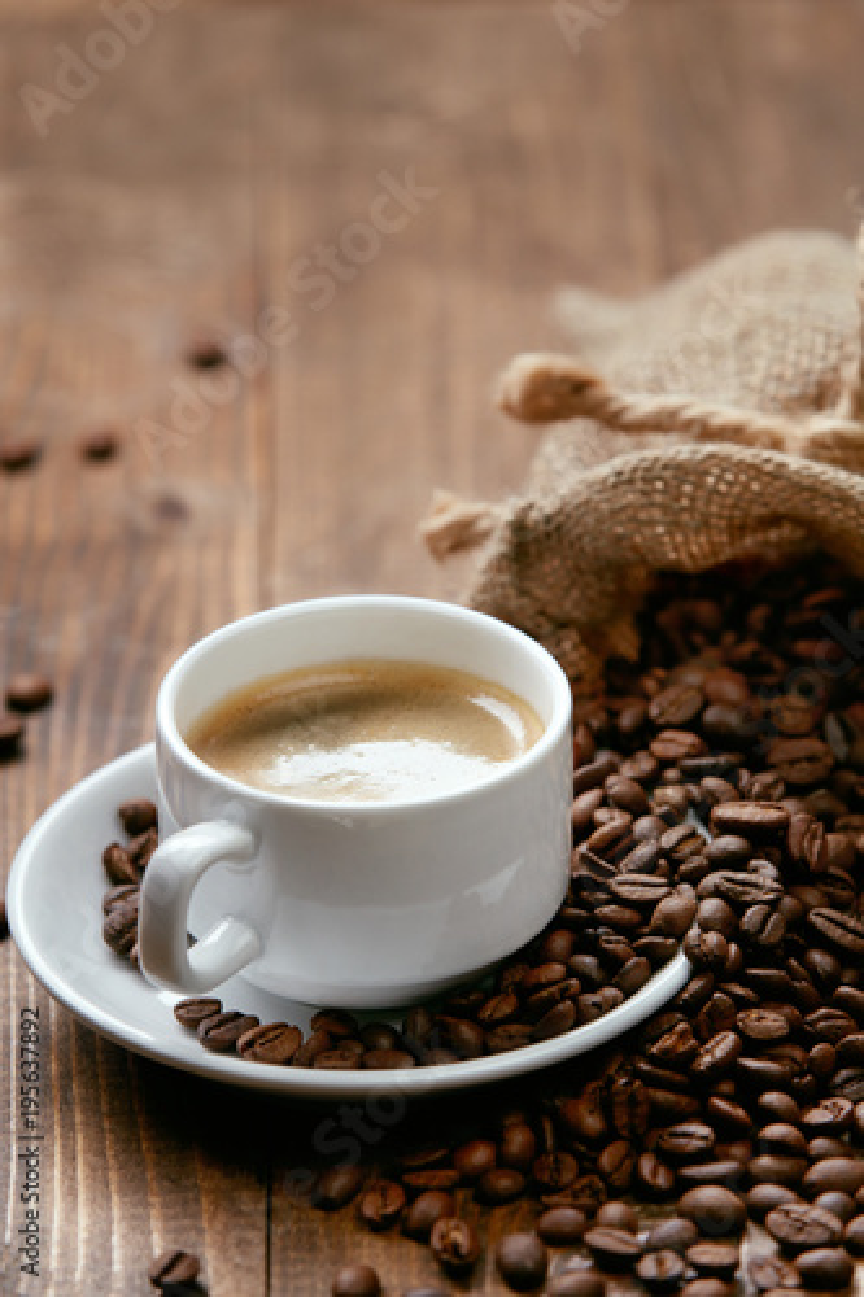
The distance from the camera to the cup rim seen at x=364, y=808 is 41 cm.
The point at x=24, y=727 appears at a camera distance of 54 cm.
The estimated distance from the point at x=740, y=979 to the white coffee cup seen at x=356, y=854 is 7 cm.
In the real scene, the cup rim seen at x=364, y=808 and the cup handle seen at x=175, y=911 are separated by 3 cm, point to point.
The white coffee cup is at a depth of 41 cm.
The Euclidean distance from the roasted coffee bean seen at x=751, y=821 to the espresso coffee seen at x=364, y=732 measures 7 cm.
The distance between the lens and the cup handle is 40 cm.
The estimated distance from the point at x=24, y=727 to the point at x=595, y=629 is 11 cm.
